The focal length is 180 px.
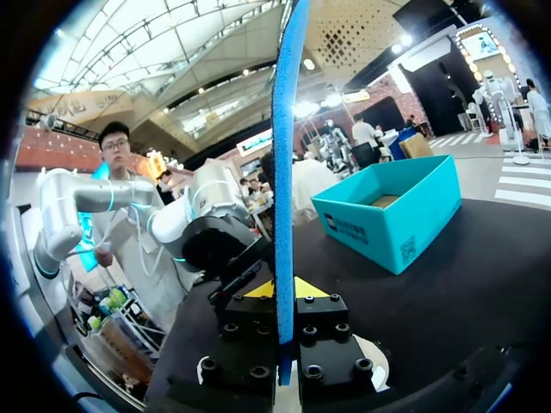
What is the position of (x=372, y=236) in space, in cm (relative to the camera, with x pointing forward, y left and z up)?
(32.2, -16.3, -4.7)

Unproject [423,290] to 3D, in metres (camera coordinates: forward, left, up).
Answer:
(0.217, -0.224, -0.130)

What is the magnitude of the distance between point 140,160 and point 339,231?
17.381ft

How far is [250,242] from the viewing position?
23.7cm

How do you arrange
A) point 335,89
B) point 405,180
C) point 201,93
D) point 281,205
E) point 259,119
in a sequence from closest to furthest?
point 281,205
point 405,180
point 201,93
point 335,89
point 259,119

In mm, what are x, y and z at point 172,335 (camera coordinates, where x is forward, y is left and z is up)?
(391, 368, -395)

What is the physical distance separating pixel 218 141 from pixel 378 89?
6388 mm

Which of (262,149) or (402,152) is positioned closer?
(402,152)

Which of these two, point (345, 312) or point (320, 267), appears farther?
point (320, 267)

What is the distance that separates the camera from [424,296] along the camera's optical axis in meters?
0.205

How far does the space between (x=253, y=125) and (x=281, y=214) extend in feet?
23.917

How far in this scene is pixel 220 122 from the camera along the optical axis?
232.29 inches

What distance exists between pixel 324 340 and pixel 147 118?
6.388m

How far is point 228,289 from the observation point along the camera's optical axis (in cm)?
22.2

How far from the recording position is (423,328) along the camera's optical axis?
15.9cm

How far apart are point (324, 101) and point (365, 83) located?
173.6 cm

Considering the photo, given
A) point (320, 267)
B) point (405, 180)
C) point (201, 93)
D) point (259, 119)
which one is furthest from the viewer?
point (259, 119)

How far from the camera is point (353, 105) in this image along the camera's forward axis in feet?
16.968

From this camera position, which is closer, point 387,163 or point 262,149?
point 387,163

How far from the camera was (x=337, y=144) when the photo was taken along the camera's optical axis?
13.620 ft

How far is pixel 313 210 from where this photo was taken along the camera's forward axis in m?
1.092

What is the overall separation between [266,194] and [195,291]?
2111 mm

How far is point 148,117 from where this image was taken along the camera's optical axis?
3.767m
